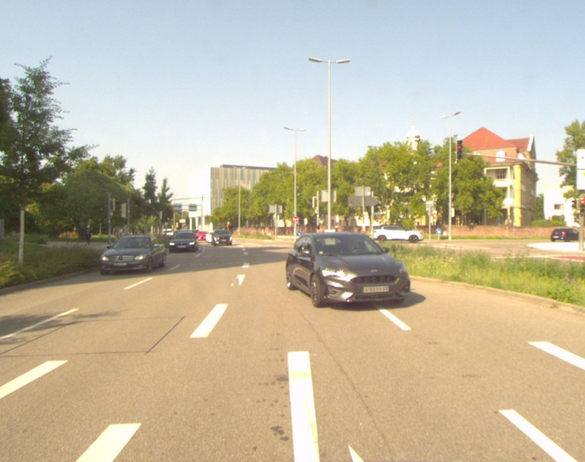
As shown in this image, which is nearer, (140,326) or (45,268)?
(140,326)

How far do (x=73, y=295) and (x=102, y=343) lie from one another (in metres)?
6.13

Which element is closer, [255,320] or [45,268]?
[255,320]

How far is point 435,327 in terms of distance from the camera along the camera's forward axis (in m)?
7.26

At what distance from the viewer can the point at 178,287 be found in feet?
44.3

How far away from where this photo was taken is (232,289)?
41.5 ft

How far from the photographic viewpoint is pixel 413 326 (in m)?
7.43

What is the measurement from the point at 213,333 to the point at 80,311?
161 inches

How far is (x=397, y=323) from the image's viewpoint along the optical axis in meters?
7.72

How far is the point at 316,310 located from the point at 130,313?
3857mm

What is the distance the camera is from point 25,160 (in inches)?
576

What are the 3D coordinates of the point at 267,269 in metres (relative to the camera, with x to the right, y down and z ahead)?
(-0.94, 1.54, 18.05)

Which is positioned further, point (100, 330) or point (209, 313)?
point (209, 313)

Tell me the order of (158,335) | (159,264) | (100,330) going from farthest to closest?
(159,264) > (100,330) > (158,335)

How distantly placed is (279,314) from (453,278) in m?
5.05

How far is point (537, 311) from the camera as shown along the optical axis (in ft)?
27.1

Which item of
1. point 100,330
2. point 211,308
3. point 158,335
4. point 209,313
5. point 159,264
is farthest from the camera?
point 159,264

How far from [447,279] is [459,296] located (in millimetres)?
1133

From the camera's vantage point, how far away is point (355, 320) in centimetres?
799

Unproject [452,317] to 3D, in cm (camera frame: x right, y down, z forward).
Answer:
(287, 153, 801)

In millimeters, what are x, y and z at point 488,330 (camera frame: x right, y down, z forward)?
(3058, 1544, 6954)

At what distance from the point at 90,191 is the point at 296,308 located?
4648cm

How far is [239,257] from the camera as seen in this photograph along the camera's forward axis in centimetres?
2605
